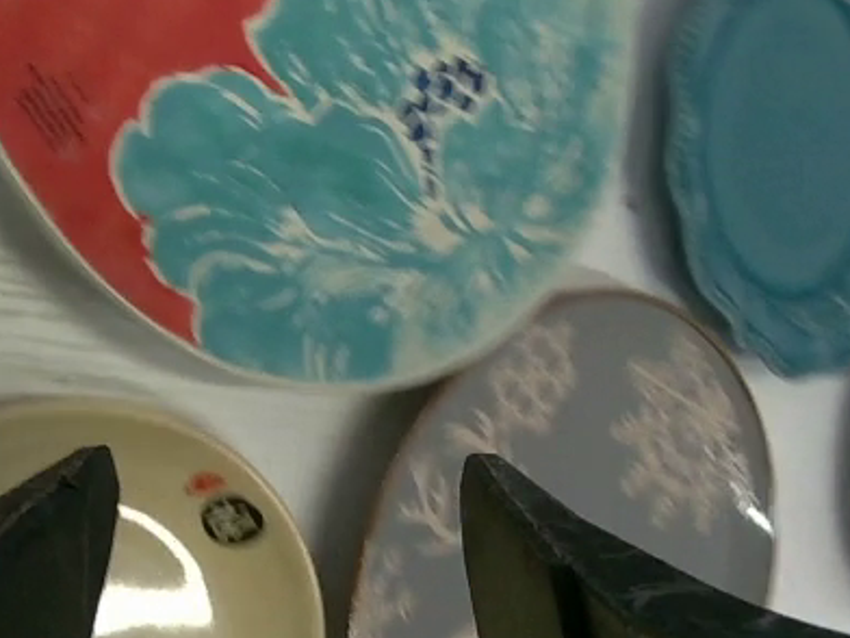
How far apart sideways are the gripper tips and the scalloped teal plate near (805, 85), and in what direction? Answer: For the scalloped teal plate near (805, 85): 219 millimetres right.
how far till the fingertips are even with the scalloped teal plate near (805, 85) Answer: About 252 millimetres, forward only.
